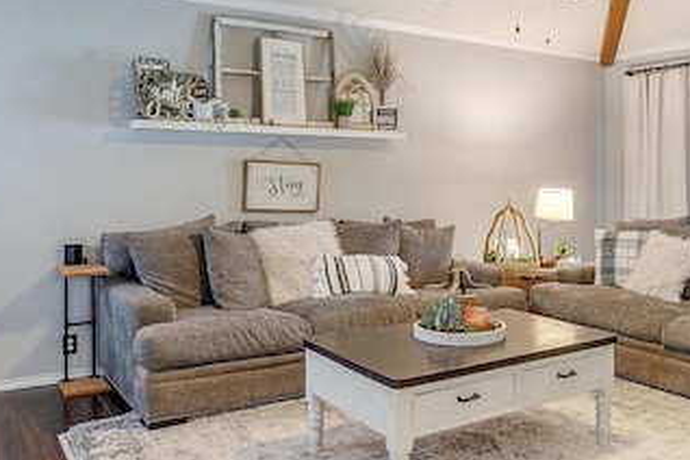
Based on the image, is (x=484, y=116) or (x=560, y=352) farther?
(x=484, y=116)

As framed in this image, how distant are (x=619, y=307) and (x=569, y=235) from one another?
247cm

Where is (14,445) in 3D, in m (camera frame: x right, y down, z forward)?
(-1.52, 1.00, 3.45)

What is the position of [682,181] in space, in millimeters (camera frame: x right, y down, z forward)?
(3018, -434, 5830)

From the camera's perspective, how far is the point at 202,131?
476 centimetres

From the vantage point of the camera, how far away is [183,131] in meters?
4.76

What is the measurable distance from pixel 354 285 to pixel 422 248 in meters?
0.78

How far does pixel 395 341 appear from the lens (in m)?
3.12

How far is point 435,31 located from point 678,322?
3.11m

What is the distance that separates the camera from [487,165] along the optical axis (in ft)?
19.8

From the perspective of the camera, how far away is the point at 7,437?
3.57 metres

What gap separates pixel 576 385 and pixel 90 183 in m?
3.20

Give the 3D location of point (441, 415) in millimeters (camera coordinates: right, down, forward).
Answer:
(375, 701, 2620)

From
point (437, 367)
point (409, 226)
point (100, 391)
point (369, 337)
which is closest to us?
point (437, 367)

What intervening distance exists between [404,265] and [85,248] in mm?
2059

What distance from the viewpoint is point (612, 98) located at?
21.7ft

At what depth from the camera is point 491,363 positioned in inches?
107

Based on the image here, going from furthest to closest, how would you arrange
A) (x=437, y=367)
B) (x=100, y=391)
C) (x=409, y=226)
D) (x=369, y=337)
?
(x=409, y=226) → (x=100, y=391) → (x=369, y=337) → (x=437, y=367)

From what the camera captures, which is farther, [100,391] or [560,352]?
[100,391]

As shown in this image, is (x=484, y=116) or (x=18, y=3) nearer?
(x=18, y=3)

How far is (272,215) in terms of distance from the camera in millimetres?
5099

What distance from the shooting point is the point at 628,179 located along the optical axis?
6366 millimetres

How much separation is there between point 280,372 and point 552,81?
406 cm
